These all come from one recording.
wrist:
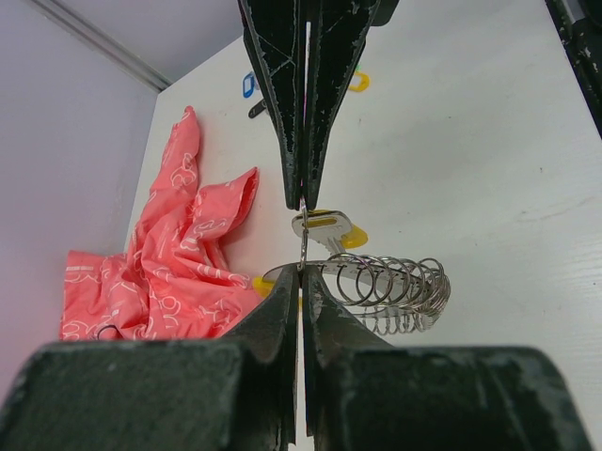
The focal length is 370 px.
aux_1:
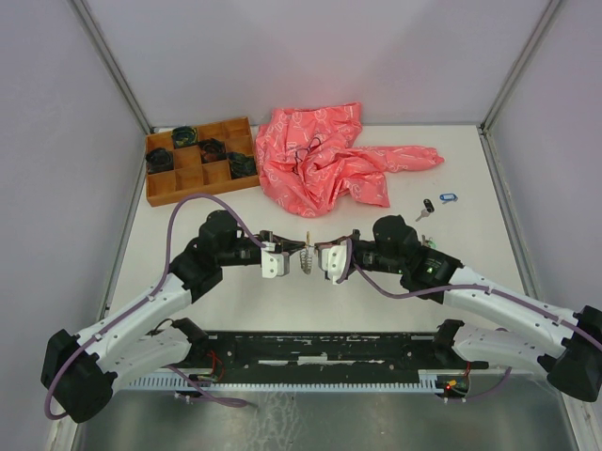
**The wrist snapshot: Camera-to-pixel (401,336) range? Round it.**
About 0.32 m

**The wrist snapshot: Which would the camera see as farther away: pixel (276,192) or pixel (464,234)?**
Pixel (276,192)

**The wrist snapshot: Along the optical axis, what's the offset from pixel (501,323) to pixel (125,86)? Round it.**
About 0.51 m

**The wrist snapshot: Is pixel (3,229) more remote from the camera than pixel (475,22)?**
Yes

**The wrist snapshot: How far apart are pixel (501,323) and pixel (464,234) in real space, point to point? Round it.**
About 0.08 m

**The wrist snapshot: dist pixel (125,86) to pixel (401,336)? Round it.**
About 0.78 m

